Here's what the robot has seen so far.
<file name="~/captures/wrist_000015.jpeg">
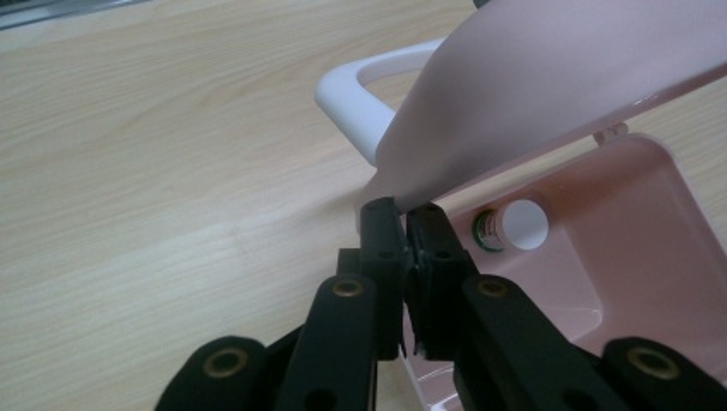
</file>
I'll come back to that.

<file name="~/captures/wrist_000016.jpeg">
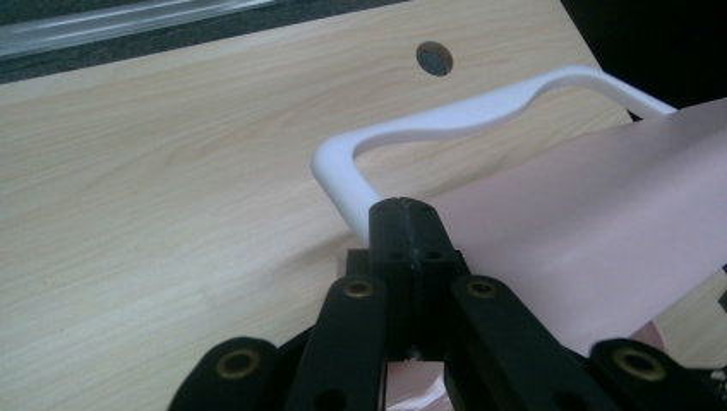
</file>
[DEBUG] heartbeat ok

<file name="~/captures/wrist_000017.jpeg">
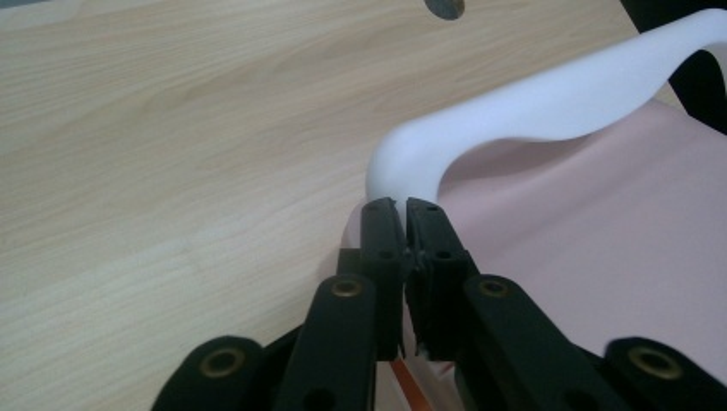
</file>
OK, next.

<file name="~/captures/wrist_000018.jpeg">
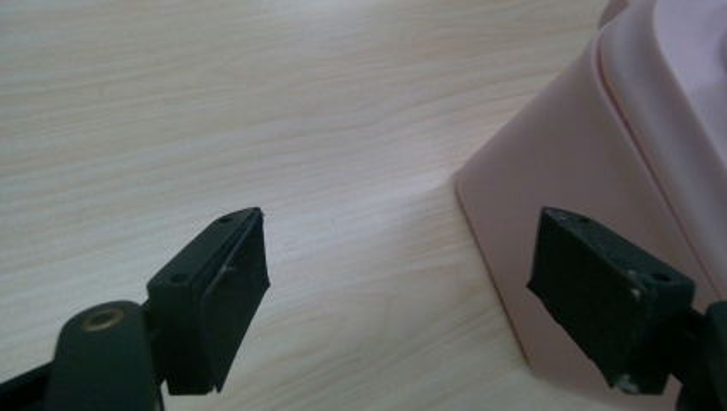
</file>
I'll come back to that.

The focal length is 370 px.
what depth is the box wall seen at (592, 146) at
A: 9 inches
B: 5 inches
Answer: B
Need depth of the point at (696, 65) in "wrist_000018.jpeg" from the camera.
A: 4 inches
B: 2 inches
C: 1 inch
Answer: A
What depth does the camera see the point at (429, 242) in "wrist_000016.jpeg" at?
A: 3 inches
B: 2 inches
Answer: A
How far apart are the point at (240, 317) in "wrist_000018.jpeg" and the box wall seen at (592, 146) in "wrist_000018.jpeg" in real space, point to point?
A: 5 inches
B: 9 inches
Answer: A
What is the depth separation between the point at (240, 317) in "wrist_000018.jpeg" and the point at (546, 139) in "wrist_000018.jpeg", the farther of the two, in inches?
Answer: 3 inches
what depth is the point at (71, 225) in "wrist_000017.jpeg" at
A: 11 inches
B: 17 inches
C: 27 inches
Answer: A
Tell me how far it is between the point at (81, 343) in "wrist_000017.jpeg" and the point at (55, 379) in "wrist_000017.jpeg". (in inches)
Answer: 1 inch
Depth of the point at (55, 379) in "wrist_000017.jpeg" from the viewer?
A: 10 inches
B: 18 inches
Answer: A
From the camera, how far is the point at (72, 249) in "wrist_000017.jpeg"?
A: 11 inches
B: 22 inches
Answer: A
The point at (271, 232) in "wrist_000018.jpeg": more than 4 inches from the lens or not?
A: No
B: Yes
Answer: B
